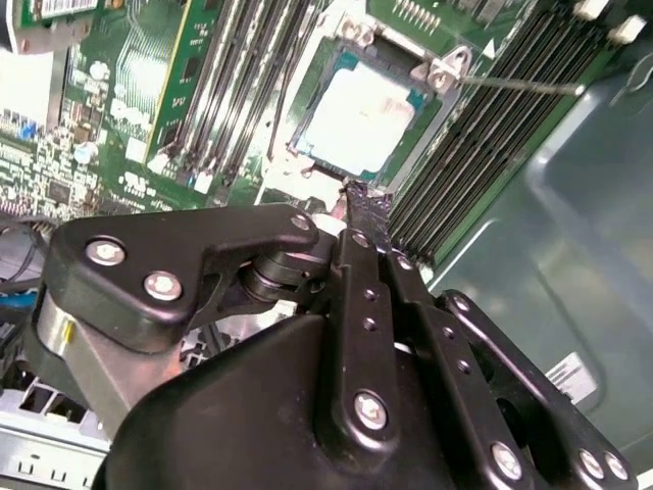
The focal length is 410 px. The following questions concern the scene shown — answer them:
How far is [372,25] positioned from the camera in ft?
0.578

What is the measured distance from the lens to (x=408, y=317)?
0.333 ft

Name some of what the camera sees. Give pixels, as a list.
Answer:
- thin wire locking lever [510, 83]

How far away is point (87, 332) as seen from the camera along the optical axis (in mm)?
68

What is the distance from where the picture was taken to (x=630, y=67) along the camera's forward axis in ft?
0.579

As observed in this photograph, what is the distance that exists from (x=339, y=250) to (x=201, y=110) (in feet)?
0.411

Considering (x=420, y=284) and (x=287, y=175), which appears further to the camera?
(x=287, y=175)

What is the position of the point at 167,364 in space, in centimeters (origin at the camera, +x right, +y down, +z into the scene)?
(-2.7, 2.1, 7.0)

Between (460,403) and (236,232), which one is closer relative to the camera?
(460,403)

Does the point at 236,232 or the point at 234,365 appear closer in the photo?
the point at 234,365

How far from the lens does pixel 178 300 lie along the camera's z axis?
0.229ft

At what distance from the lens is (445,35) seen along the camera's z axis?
7.10 inches

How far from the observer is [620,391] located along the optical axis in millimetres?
129

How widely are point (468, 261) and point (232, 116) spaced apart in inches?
5.96

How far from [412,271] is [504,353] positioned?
3.6 centimetres

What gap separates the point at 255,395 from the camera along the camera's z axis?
6.3 cm

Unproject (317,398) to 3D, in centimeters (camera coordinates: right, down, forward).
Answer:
(-0.1, 2.6, 6.7)
